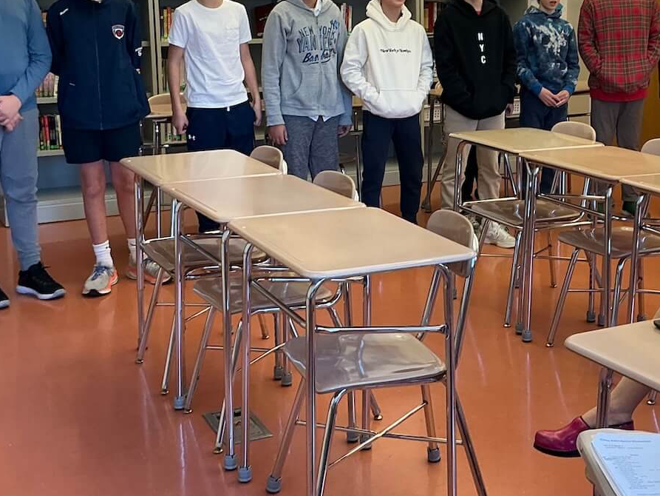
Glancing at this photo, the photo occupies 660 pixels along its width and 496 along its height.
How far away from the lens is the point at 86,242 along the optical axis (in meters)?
6.54

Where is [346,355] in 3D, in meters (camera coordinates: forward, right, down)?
(3.11, 0.05, 0.31)

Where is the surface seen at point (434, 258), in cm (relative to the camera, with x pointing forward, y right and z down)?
(284, 28, 3)

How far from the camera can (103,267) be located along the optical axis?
5.45 meters

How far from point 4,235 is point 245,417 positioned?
152 inches

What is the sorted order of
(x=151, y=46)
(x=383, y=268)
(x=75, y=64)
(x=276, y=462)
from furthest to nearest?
(x=151, y=46) > (x=75, y=64) > (x=276, y=462) > (x=383, y=268)

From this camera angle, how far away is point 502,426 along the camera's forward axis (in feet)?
12.1

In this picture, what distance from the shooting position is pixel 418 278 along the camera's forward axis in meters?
5.52

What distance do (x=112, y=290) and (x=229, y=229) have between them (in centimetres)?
221

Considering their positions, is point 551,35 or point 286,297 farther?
point 551,35

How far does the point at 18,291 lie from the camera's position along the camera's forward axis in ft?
17.9

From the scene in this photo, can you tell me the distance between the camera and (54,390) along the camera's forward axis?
13.9ft

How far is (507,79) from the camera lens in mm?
5946

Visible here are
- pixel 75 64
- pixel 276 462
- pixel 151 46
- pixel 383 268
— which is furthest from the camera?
pixel 151 46

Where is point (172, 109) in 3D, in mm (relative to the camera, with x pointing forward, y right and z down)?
(5718, -827, -737)

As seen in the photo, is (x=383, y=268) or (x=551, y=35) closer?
(x=383, y=268)

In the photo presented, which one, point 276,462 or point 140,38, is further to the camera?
point 140,38

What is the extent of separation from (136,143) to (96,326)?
98 centimetres

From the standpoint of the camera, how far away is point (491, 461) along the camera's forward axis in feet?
11.2

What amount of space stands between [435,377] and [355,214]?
749mm

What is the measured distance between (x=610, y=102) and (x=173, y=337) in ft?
10.5

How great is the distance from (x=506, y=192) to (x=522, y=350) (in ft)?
7.88

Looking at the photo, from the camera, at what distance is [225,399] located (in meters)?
3.63
